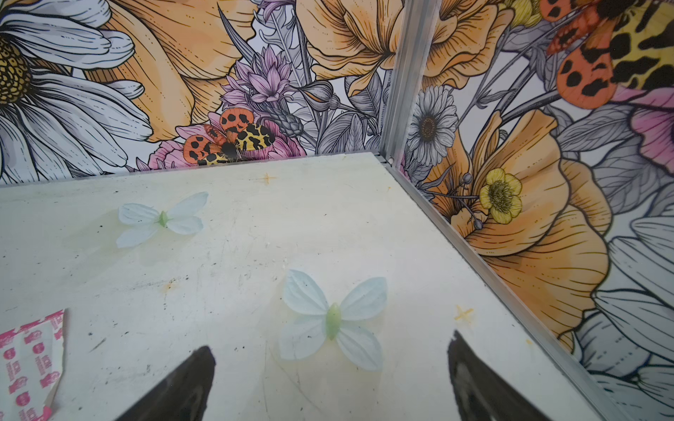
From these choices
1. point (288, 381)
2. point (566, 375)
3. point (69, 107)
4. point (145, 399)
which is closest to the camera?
point (145, 399)

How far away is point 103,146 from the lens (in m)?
0.356

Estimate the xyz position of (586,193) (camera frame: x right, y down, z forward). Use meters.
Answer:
(0.233, -0.014, 0.227)

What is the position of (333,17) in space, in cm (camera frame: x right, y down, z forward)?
(-0.5, -26.3, 35.7)

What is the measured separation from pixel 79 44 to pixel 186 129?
0.133 meters

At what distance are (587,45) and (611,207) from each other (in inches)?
5.23

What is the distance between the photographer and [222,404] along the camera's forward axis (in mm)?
156

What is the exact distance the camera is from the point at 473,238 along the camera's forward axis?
1.166 ft

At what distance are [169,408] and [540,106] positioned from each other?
35.6 cm

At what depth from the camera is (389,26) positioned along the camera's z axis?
38.7cm

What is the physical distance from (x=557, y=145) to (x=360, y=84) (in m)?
0.292

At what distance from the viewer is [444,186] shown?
15.62 inches

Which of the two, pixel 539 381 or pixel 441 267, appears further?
pixel 441 267

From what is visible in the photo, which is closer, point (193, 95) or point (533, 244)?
point (533, 244)

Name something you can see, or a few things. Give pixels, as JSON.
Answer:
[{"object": "pink-checked square", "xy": [28, 366]}]

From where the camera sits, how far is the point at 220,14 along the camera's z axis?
31.6cm

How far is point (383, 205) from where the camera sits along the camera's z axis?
0.336 m

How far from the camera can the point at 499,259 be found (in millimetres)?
320
